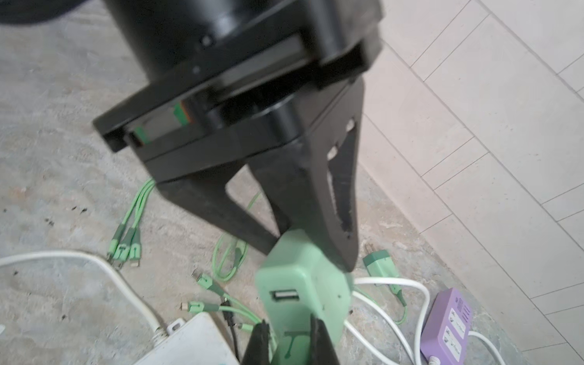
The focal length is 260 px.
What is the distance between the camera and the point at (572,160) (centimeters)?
Roughly 43 cm from the viewpoint.
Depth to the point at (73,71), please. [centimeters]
Its depth is about 34 cm.
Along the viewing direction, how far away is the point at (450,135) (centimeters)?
That's 52 cm.
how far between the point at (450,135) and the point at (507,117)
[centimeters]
About 9 cm, straight-line.
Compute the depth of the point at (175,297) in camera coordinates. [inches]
It's 10 in away.
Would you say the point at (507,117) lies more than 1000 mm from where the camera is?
No
